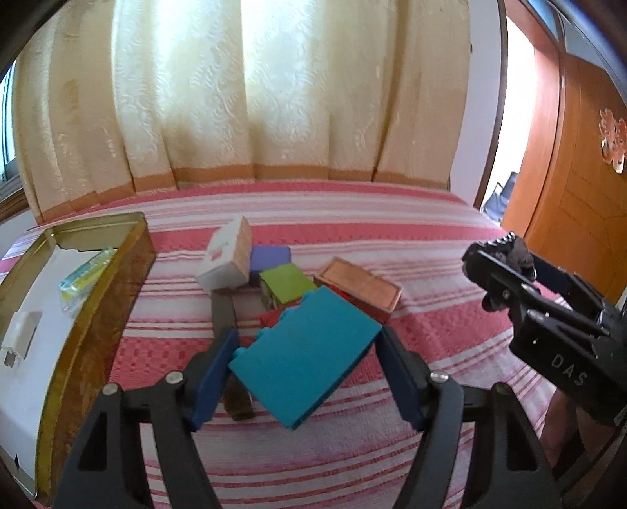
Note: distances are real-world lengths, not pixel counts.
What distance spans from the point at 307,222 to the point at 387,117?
314mm

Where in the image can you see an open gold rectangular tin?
[98,325]

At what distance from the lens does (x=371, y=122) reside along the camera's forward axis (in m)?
0.405

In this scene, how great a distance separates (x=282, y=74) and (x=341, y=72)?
0.114 m

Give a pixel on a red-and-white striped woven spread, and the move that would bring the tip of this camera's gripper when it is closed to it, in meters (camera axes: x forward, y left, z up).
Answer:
[353, 462], offset (-0.027, -0.027, -0.078)

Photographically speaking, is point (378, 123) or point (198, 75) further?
point (378, 123)

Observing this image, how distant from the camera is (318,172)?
460 millimetres

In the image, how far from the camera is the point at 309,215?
337 mm

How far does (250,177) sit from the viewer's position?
42.8 cm

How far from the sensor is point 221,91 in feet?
0.966

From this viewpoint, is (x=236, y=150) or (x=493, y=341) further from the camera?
(x=236, y=150)

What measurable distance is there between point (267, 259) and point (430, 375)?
0.174 metres

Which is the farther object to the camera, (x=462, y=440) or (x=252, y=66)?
(x=252, y=66)

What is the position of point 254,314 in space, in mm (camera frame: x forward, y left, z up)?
(189, 42, -38)

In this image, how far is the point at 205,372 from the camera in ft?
0.250

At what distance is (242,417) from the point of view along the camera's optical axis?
0.393ft

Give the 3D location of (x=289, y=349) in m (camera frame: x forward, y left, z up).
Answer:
(0.100, 0.007, -0.035)

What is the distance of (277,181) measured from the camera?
446mm

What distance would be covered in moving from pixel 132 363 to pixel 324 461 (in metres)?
0.150
